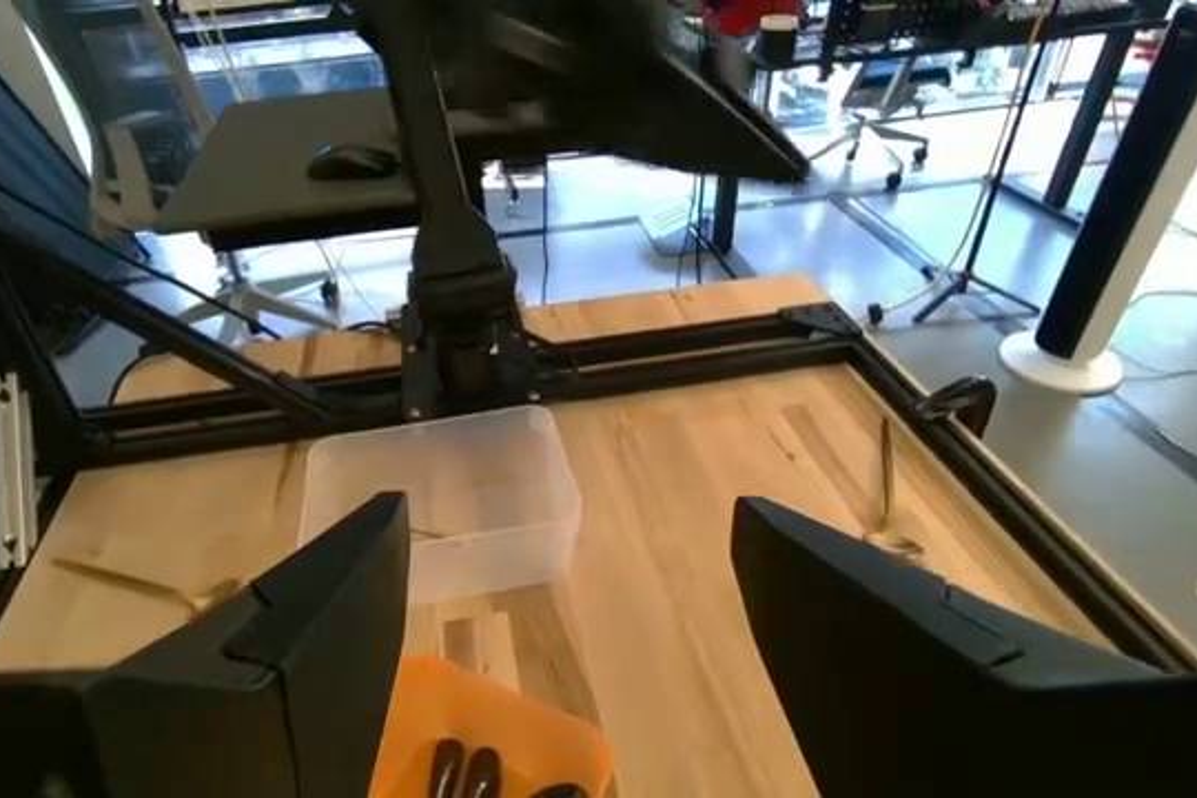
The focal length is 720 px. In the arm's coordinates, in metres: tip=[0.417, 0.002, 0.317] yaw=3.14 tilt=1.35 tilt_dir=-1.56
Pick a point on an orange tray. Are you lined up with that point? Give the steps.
Orange tray: pixel (451, 701)
Going straight down, the gripper lands: below the image
Error right in the image ≈ -0.068 m
Error up in the image ≈ 0.162 m
Image right, in the arm's axes = (cos(yaw), sin(yaw)) = (cos(3.14), sin(3.14)) = (-1.000, 0.002)
Image up, in the arm's axes = (-sin(yaw), cos(yaw)) = (-0.002, -1.000)
Move = error right × image right + error up × image up = -0.068 × (-1.000, 0.002) + 0.162 × (-0.002, -1.000) = (0.068, -0.162) m
Goal = tip + move = (0.417, 0.002) + (0.068, -0.162) = (0.485, -0.160) m
Length of the move = √(0.068² + (-0.162)²) = 0.176 m
Lined up (within 0.02 m)? 0.176 ≥ 0.02, so no
